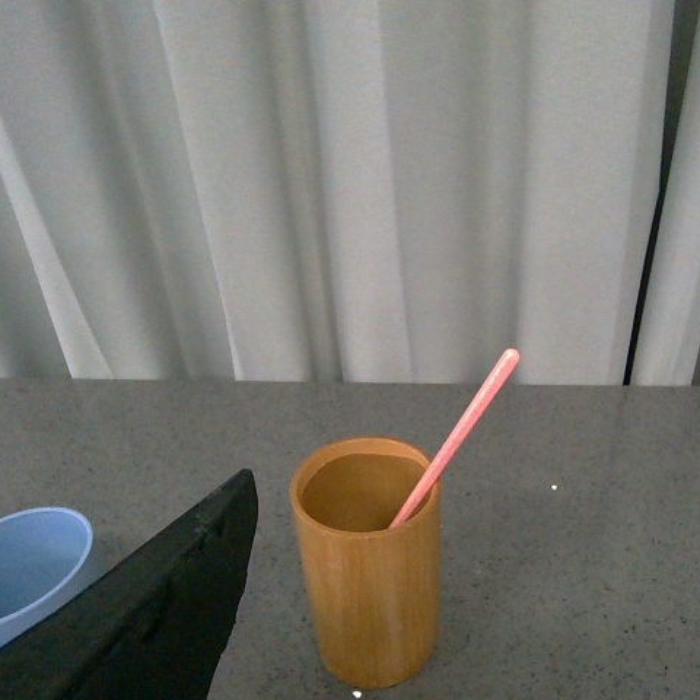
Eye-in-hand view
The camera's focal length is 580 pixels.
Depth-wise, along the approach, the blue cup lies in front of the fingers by 15.7 cm.
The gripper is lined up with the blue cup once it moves 24.4 cm left and 20.1 cm down.
